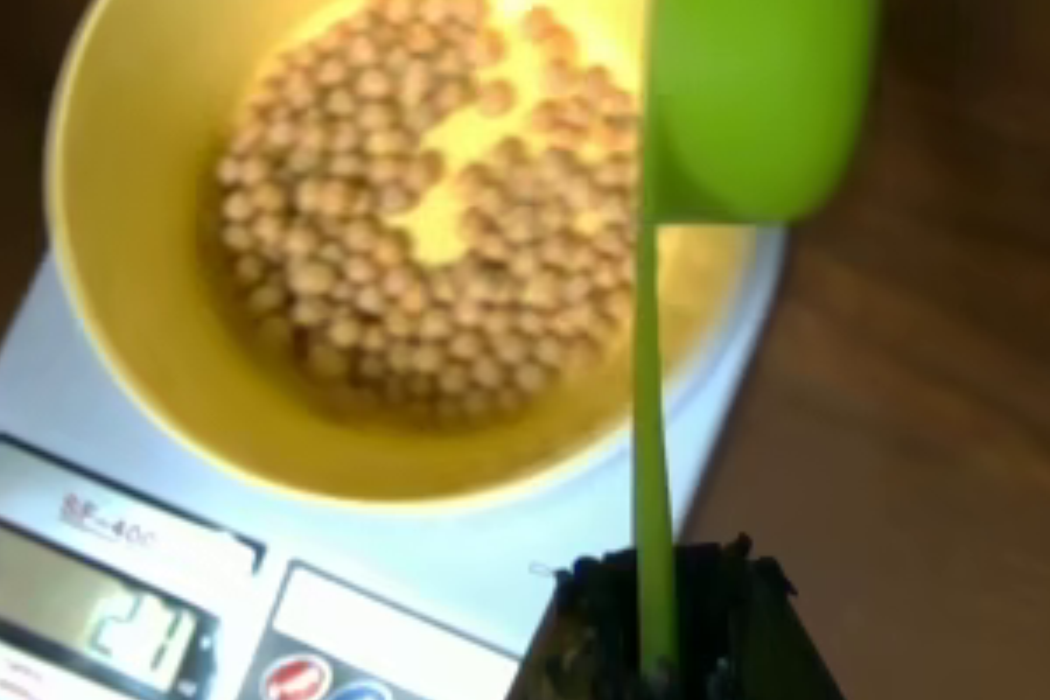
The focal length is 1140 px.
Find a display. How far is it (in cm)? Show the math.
Position in the image: (78, 607)
Edges: (60, 647), (95, 567)
Apparent size = sqrt((95 - 60)^2 + (647 - 567)^2) = 87 px
Real size ≈ 1.9 cm
Distance = focal length * real size / apparent size = 1140 * 1.9 / 87 = 24.9 cm
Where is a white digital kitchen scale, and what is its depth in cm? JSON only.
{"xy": [236, 645], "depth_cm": 24.1}
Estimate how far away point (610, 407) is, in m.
0.20
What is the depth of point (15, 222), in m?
0.28
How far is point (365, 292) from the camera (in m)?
0.23
